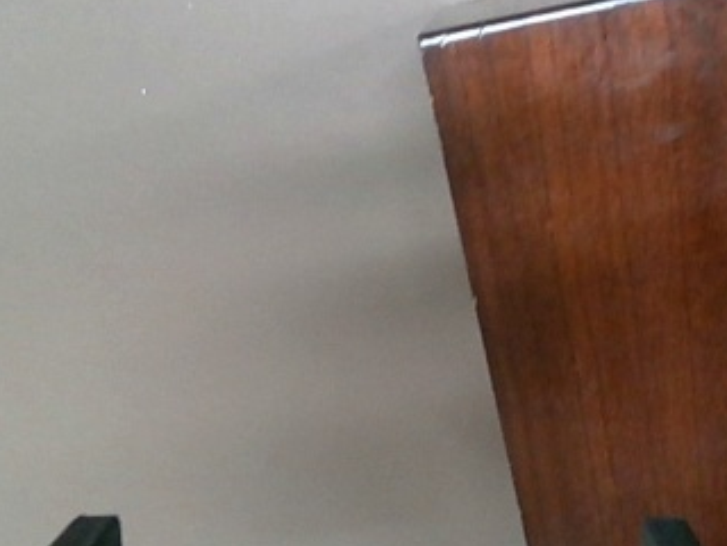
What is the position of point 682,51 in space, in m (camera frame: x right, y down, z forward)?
(0.123, -0.085, 0.324)

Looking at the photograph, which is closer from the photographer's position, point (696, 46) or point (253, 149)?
point (696, 46)

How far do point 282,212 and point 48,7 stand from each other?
7.69 inches

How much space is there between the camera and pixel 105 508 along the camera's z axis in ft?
2.252

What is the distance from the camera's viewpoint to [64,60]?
0.572m

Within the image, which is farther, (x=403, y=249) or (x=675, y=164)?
(x=403, y=249)

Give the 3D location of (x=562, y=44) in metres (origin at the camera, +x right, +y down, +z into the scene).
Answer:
(0.077, -0.088, 0.330)

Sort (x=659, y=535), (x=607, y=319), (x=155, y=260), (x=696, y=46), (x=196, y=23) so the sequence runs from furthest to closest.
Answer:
(x=155, y=260) > (x=196, y=23) > (x=607, y=319) > (x=696, y=46) > (x=659, y=535)

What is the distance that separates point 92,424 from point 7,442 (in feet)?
0.221

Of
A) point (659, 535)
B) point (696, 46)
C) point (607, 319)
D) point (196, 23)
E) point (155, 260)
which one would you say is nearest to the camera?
point (659, 535)

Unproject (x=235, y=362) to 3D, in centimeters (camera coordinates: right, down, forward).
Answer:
(-8.8, 6.2, 63.2)

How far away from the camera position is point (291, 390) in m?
0.633

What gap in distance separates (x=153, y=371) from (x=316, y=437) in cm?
12.5

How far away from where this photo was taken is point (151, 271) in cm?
61.6

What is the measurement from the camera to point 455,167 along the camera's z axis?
35.3cm

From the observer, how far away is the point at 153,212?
0.601 metres

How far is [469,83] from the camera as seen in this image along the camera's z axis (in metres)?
0.340

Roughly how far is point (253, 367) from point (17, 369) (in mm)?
171

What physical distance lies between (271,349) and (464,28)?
340mm

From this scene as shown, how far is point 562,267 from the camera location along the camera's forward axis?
361 millimetres

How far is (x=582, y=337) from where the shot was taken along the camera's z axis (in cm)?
37.0

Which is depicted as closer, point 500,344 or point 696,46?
point 696,46

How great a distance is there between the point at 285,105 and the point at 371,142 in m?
0.060
